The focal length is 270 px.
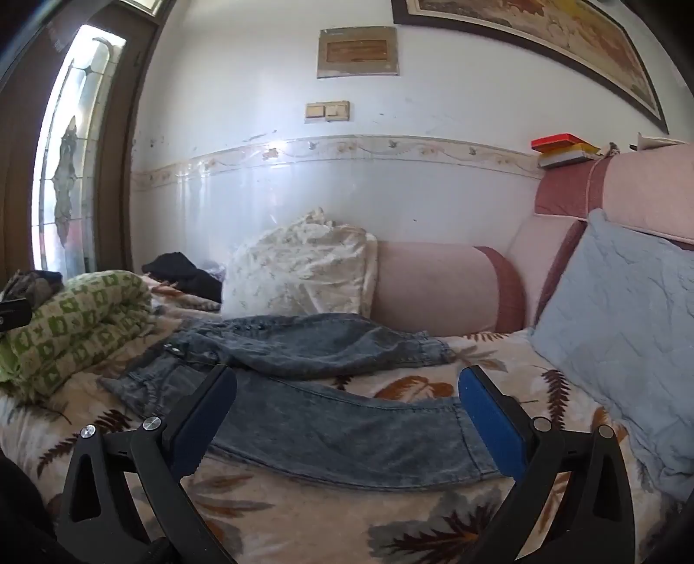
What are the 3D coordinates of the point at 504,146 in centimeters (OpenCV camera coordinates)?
(60.5, -54.2, 77.3)

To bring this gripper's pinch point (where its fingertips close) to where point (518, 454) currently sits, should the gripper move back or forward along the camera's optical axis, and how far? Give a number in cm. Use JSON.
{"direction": "back", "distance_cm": 7.4}

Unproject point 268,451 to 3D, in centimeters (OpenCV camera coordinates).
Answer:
(-9.3, 19.6, 27.1)

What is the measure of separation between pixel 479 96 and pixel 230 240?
1178mm

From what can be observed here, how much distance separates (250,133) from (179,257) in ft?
1.879

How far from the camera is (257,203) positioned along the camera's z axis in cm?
97.7

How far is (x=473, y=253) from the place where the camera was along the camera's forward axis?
2.446 feet

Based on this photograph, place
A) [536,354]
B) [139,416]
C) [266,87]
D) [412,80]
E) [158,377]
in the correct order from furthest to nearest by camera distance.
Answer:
[266,87] > [412,80] > [536,354] > [158,377] > [139,416]

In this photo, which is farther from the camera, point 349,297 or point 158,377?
point 349,297

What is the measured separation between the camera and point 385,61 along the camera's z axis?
0.756 metres

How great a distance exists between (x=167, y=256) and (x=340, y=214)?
696 millimetres

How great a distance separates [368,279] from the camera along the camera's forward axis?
0.670 meters

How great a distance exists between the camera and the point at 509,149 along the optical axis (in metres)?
0.771

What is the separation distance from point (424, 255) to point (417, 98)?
2.055 ft

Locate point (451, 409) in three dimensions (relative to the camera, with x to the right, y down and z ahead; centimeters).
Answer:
(16.1, 18.2, 35.2)

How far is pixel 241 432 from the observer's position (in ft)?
0.975

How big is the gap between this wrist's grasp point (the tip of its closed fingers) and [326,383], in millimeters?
340

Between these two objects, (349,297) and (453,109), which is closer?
(349,297)

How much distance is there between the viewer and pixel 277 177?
94.0 cm

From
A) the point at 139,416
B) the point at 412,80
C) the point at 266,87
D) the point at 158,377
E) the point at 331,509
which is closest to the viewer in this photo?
the point at 331,509

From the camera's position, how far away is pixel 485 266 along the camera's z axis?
0.681 metres

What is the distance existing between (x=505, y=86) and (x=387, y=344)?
111.2 cm

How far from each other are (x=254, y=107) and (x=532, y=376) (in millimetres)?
1288

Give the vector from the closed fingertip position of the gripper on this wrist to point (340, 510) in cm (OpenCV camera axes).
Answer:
(-0.6, 18.8, 7.3)

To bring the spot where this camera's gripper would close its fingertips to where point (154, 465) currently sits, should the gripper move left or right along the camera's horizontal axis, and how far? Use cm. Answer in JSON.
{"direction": "left", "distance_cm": 5.1}

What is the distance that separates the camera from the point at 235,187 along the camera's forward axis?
0.975 metres

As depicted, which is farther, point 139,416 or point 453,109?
point 453,109
